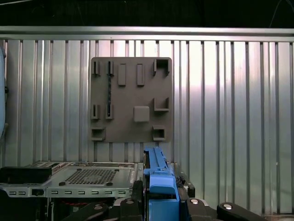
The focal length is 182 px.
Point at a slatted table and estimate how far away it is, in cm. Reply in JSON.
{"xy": [230, 115], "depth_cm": 47.4}
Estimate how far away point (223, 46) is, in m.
0.480
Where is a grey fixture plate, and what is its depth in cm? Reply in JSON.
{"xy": [131, 98], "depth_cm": 46.2}
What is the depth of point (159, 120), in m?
0.465
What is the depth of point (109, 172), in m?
0.375
